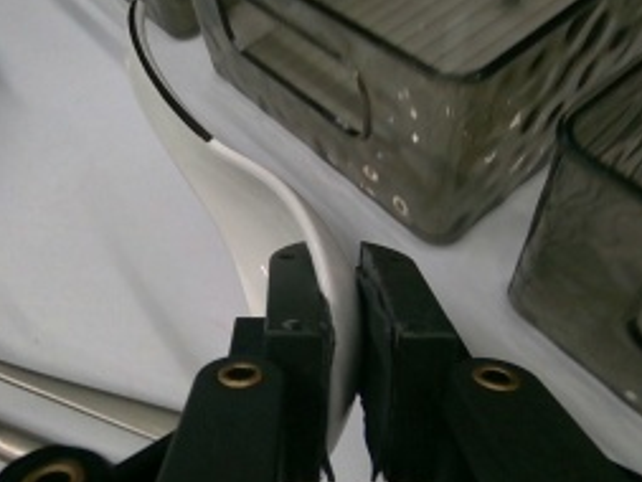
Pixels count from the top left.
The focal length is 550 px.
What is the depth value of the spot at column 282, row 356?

The depth is 2.9in.

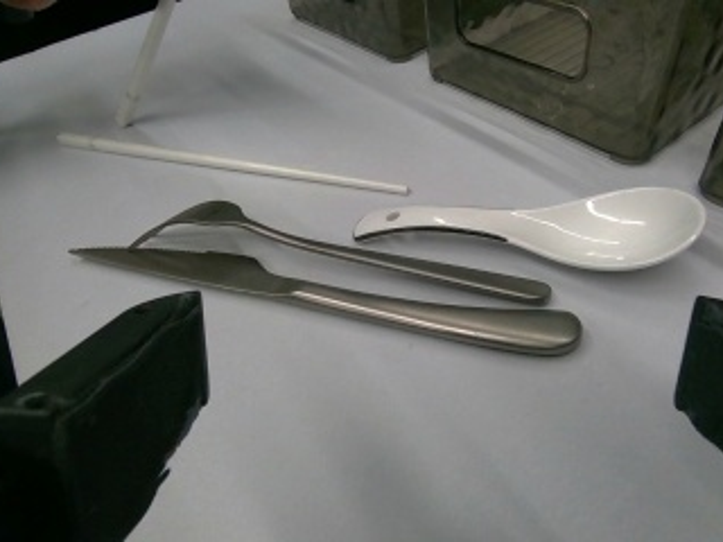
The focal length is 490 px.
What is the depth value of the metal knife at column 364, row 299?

The depth is 7.4in.

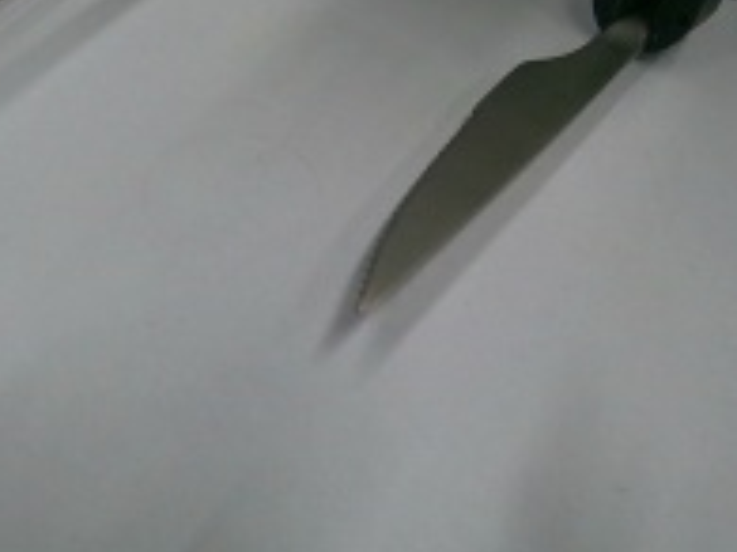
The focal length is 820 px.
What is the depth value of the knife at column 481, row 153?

The depth is 7.8in.

